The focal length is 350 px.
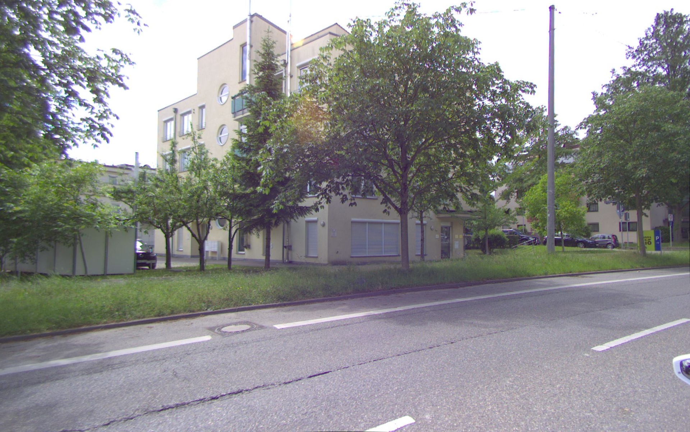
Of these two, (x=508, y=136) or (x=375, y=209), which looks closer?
(x=508, y=136)

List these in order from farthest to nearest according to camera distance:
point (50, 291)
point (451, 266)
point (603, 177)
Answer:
point (603, 177) > point (451, 266) > point (50, 291)

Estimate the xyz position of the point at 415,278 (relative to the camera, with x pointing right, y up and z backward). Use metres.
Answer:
(1.91, -1.59, -9.89)

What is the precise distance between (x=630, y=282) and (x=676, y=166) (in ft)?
28.5

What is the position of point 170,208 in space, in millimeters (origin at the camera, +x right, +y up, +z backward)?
(-6265, 328, -12545)

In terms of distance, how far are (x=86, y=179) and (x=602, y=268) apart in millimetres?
19759

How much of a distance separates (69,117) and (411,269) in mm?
9629

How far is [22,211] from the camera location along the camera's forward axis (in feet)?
36.7

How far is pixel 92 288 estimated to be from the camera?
26.7 ft

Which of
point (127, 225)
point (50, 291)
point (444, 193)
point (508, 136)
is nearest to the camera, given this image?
point (50, 291)

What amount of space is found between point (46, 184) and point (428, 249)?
19.3m

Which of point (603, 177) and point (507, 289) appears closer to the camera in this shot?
point (507, 289)

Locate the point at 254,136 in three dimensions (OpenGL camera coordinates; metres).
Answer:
(-3.76, 3.17, -14.35)

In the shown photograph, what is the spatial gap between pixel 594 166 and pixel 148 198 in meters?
19.7

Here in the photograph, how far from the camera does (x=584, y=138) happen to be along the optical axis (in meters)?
18.2

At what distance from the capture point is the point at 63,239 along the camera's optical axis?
11.2m

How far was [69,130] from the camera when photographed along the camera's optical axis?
7873mm

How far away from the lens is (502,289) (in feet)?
29.2

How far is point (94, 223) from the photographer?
11.8 metres

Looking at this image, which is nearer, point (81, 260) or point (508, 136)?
point (508, 136)

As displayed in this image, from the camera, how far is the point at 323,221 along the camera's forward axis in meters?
19.2

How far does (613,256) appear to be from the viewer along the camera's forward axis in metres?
15.9

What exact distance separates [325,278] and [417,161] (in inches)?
258
